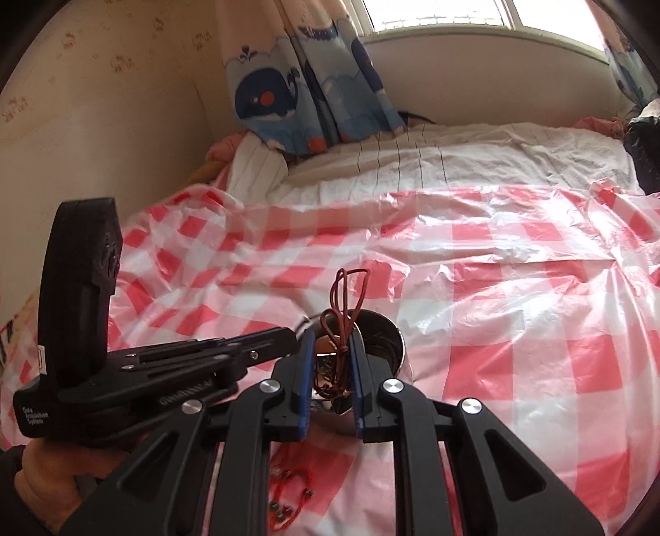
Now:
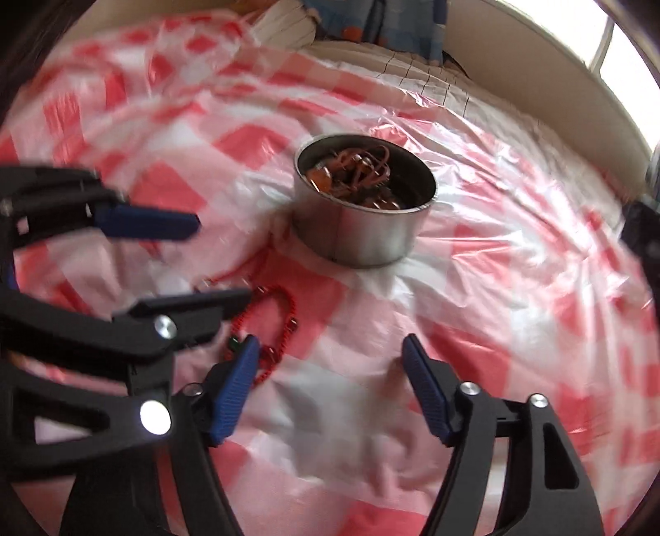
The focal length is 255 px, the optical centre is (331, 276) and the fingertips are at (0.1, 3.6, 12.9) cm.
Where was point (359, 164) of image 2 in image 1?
[336, 353]
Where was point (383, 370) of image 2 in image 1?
[382, 516]
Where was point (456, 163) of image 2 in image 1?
[443, 265]
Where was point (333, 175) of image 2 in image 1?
[324, 368]
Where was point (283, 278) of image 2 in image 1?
[304, 460]
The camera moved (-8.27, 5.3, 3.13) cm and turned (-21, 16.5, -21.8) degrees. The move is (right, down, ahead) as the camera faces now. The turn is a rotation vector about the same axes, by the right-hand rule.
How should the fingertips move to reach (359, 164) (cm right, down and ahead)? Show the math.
In image 1: (336, 353)
Lens distortion: small
Without the rotation = (336, 353) rotated by (21, -16.5, 21.8) degrees = (251, 242)
Disparity in x = 251 − 359 = -108 px
Pixels from centre = 251 − 331 = -80 px
Depth = (focal length × move right − pixels from centre × move ahead) / disparity = (255 × (-8.27) − (-80) × 3.13) / (-108) = (-2108.85 − (-250.4)) / (-108) = -1858.45 / (-108) = 17.2 cm
Right of the camera ≈ 2.0 cm
Down from the camera ≈ -8.2 cm
From the fingertips = (right, down, depth) − fingertips = (2.0, -8.2, 17.2) − (0.1, 3.6, 12.9) = (1.9, -11.8, 4.3) cm
If I closed now, would that point be between the fingertips? no
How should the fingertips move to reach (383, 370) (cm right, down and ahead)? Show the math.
In image 1: (382, 516)
Lens distortion: too large to triangulate
Depth ≈ 12.1 cm
Right of the camera ≈ 2.6 cm
Down from the camera ≈ 4.7 cm
From the fingertips = (right, down, depth) − fingertips = (2.6, 4.7, 12.1) − (0.1, 3.6, 12.9) = (2.5, 1.1, -0.8) cm
If I closed now, would that point be between the fingertips? maybe
